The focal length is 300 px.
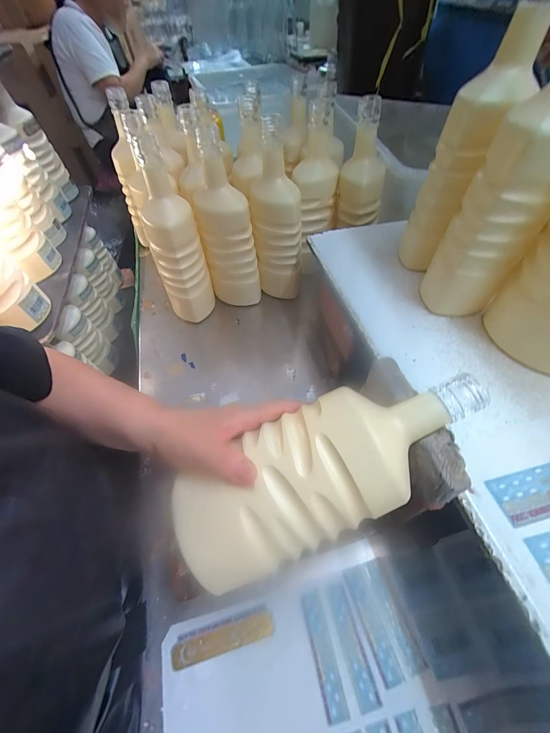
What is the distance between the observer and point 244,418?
265 millimetres

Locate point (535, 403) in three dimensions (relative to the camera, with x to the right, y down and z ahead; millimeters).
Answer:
(238, 34, 271)

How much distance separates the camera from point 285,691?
25.3 centimetres

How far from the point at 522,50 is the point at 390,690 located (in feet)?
1.806

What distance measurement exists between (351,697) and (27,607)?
0.848 feet

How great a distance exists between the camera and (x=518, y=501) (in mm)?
220

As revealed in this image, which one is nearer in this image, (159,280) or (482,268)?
(482,268)

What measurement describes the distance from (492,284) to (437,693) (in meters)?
0.369

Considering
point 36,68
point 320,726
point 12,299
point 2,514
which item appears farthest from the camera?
point 36,68

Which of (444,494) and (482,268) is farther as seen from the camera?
(482,268)

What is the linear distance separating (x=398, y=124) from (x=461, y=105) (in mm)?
418

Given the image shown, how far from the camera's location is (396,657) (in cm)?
25.9

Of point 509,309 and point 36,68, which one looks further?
point 36,68

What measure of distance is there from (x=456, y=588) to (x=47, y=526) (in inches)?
13.88

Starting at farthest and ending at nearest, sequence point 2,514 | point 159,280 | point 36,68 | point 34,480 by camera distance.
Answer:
point 36,68 > point 159,280 > point 34,480 > point 2,514

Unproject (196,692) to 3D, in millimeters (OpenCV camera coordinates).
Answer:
(-68, 281, 256)

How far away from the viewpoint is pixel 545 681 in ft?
0.749

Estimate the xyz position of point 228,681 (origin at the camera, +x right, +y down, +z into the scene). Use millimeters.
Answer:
(-41, 276, 260)

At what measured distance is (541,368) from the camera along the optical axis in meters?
0.287

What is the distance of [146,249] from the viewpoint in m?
0.623

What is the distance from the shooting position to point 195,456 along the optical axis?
23.4 centimetres

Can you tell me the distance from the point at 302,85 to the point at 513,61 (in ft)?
0.901

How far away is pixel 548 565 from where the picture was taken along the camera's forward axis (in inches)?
7.68
